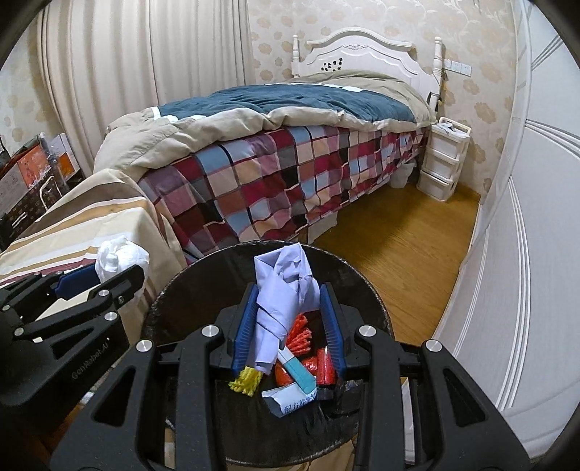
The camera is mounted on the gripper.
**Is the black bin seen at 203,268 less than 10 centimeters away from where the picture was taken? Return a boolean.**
false

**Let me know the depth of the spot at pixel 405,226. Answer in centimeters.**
I'd estimate 115.9 centimeters.

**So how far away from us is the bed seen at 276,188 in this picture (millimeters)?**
That's 596 millimeters.

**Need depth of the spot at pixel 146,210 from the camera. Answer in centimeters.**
Its depth is about 26.5 centimeters.

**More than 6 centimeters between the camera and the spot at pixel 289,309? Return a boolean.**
true

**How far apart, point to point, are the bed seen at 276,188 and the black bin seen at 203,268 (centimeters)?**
Roughly 36.8 centimeters in a straight line.

